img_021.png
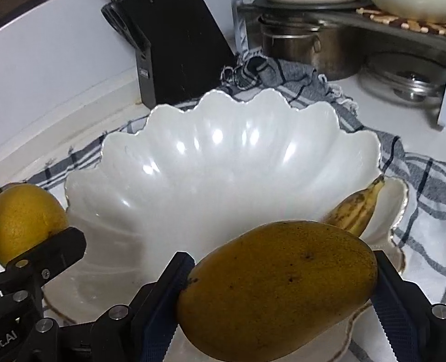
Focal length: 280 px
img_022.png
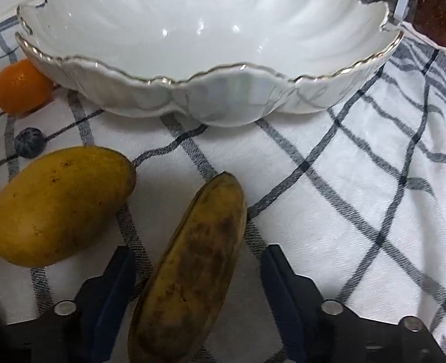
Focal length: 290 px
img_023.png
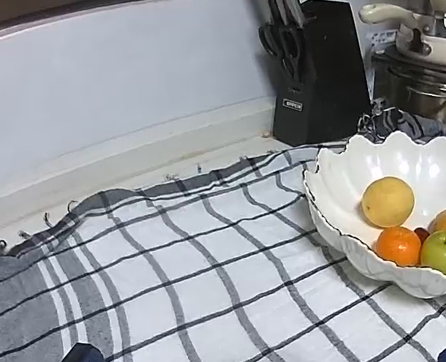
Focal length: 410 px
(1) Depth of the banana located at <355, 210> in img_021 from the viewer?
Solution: 0.180 m
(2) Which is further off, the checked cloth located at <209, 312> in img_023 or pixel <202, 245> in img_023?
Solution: pixel <202, 245> in img_023
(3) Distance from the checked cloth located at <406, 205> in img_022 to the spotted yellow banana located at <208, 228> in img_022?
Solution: 0.126 m
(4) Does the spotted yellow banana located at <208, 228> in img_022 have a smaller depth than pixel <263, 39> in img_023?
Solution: yes
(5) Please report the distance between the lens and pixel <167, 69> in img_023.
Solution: 0.602 m
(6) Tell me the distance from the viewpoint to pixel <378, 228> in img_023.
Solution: 0.436 m
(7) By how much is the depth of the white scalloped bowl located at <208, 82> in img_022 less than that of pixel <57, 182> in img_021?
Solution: 0.272 m
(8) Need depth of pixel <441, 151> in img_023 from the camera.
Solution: 0.491 m
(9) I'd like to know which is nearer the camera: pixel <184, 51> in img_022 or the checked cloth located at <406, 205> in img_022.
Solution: the checked cloth located at <406, 205> in img_022
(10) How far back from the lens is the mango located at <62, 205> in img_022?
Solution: 0.106 m
